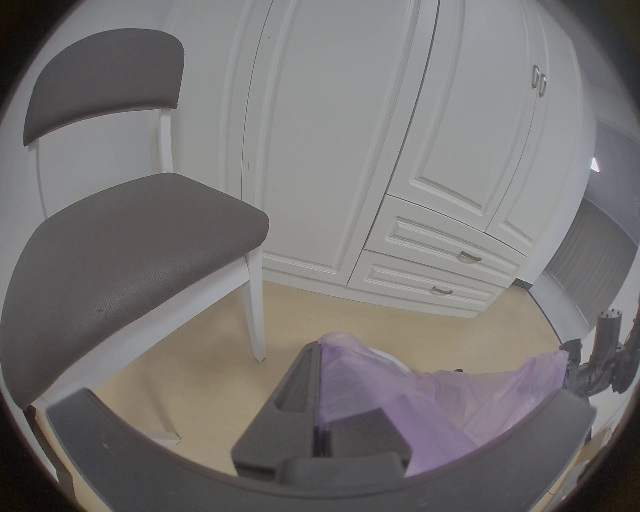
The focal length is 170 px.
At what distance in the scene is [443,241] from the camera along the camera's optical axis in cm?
48.3

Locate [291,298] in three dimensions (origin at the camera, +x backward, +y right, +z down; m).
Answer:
(-0.654, -0.109, 0.160)

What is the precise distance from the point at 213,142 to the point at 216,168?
0.244ft

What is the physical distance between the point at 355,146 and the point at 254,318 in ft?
1.446

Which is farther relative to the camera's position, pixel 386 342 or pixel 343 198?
pixel 386 342

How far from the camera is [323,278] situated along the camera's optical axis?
2.085ft

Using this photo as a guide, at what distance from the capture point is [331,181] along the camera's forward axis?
43.1 centimetres

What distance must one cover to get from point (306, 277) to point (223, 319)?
0.329m

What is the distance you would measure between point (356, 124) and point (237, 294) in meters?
0.660

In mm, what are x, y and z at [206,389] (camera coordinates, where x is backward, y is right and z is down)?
(-329, -295, 348)

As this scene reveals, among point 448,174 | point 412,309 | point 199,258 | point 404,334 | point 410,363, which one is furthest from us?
point 412,309

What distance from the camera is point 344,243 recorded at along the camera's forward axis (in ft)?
1.773

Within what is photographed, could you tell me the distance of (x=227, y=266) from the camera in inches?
7.54

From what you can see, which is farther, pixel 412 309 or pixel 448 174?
pixel 412 309

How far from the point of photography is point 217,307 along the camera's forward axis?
21.29 inches

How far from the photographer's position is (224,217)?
0.579ft

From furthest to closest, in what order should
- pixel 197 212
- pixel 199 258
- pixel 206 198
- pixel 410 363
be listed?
1. pixel 410 363
2. pixel 206 198
3. pixel 197 212
4. pixel 199 258

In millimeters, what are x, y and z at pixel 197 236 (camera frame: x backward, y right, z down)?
(-138, -112, -18)

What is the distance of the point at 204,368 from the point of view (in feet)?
1.217

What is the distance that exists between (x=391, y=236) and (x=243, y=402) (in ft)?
2.045

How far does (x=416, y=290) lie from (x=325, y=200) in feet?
1.630

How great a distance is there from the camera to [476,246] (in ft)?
1.563

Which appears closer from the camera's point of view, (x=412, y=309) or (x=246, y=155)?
(x=246, y=155)
